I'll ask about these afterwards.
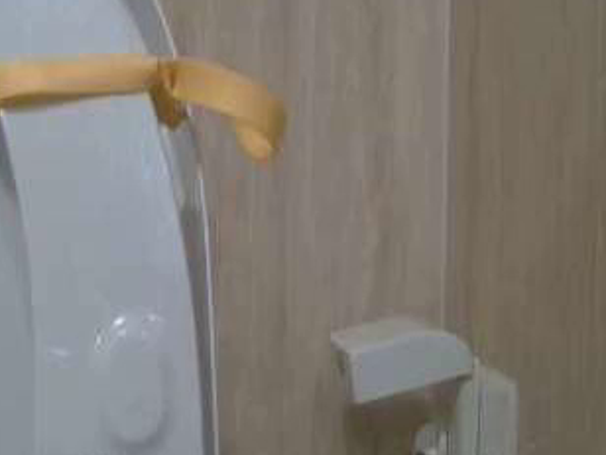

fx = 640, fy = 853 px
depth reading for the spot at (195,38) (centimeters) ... 55.6
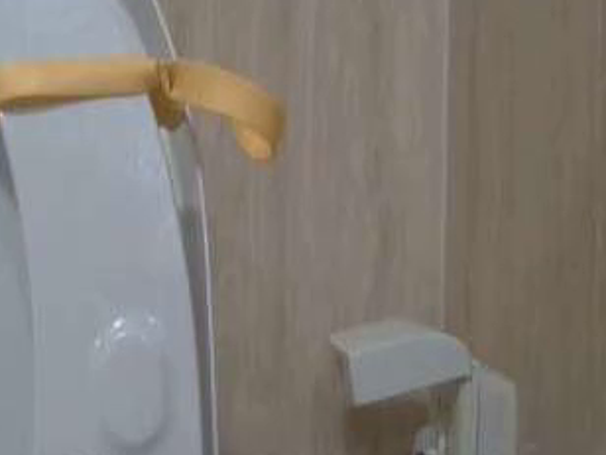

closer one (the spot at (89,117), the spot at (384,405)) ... spot at (89,117)
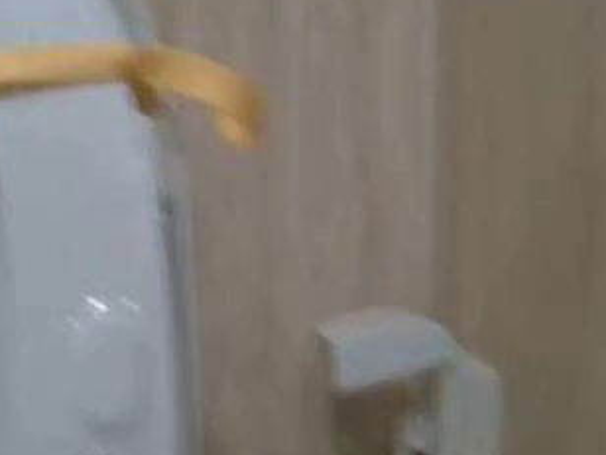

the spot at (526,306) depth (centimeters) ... 51.6
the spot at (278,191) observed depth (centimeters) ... 56.3
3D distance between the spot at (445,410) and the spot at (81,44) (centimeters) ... 38.8
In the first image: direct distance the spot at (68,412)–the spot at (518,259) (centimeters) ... 40.1
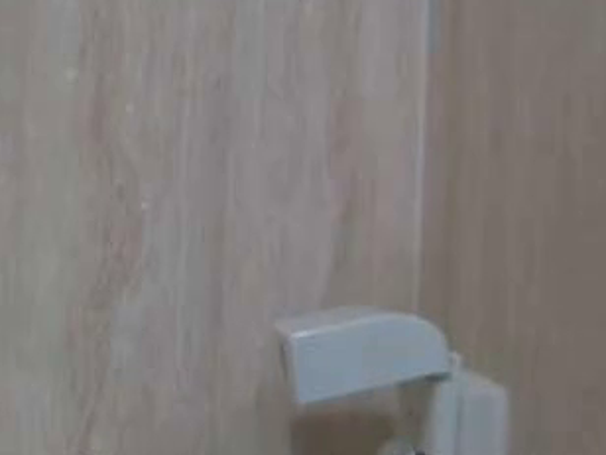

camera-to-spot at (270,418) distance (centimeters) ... 53.6
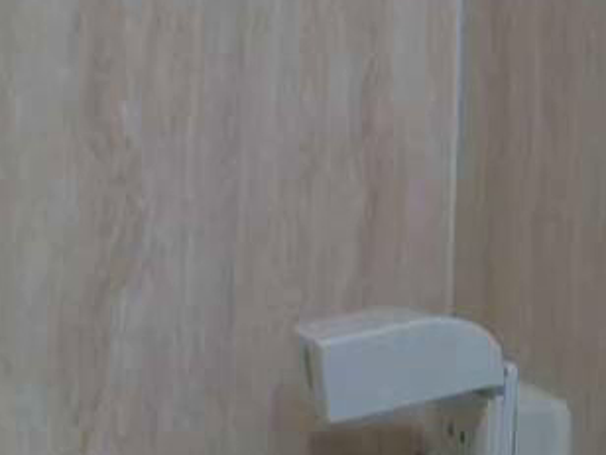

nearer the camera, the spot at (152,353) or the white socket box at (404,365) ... white socket box at (404,365)
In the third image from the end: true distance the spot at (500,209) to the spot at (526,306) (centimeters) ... 7.2
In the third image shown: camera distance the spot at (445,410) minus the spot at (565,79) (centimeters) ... 8.6
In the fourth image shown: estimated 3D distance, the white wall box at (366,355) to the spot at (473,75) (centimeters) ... 18.1
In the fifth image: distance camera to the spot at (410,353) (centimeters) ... 36.7
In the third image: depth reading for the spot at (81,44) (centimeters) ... 31.8
